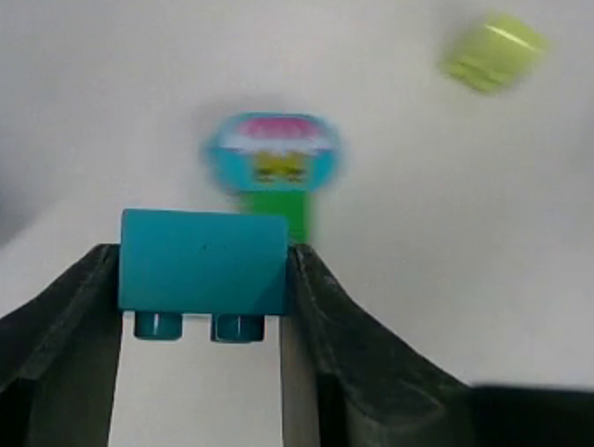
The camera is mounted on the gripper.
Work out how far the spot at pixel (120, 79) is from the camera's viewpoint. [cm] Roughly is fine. about 35cm
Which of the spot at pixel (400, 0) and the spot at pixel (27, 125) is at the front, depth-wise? the spot at pixel (27, 125)
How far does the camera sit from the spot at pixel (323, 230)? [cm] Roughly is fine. about 37cm
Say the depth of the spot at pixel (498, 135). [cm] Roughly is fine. about 41cm
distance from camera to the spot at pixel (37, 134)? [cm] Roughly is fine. about 33cm
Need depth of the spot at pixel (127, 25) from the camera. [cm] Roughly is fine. about 35cm
